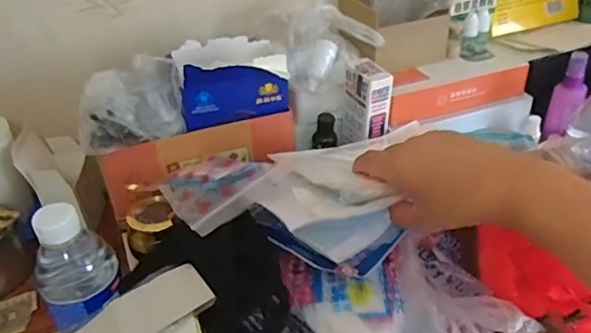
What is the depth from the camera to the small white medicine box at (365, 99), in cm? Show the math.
Edge pixels: (366, 57), (363, 139)
Actual size across the view ≈ 9.4 cm
Apparent size = √((366 − 363)² + (139 − 57)²) = 82 px
Focal length ≈ 520 px
Depth = focal length × actual size / apparent size = 520 × 9.4 / 82 = 59.6 cm
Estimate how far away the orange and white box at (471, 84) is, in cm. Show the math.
Edge pixels: (393, 93), (536, 55)
Actual size across the view ≈ 18.4 cm
Apparent size = √((536 − 393)² + (93 − 55)²) = 148 px
Depth = focal length × actual size / apparent size = 520 × 18.4 / 148 = 64.6 cm
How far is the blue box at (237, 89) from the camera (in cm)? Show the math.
Edge pixels: (180, 90), (287, 68)
Actual size across the view ≈ 11.2 cm
Apparent size = √((287 − 180)² + (90 − 68)²) = 109 px
Depth = focal length × actual size / apparent size = 520 × 11.2 / 109 = 53.4 cm
